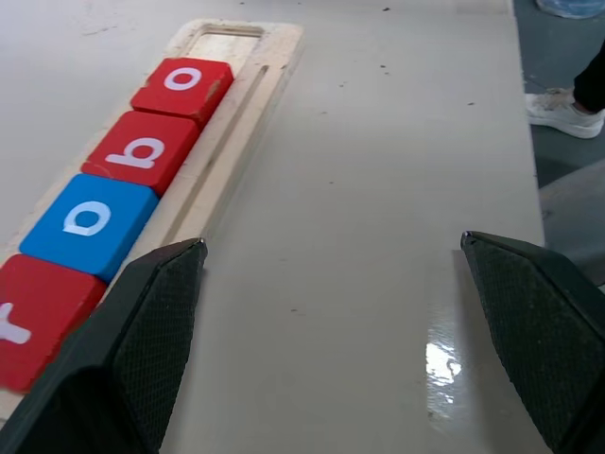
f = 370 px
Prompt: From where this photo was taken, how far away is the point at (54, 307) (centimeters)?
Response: Roughly 9.3 cm.

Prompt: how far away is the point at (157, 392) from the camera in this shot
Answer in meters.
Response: Somewhere near 0.069 m.

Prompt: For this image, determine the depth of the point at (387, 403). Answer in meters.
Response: It's about 0.085 m away.

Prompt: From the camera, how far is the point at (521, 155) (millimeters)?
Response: About 122 mm from the camera.

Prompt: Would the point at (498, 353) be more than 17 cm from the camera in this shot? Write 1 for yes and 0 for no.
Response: 0

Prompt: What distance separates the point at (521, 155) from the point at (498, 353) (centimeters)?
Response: Best guess: 6.9 cm.

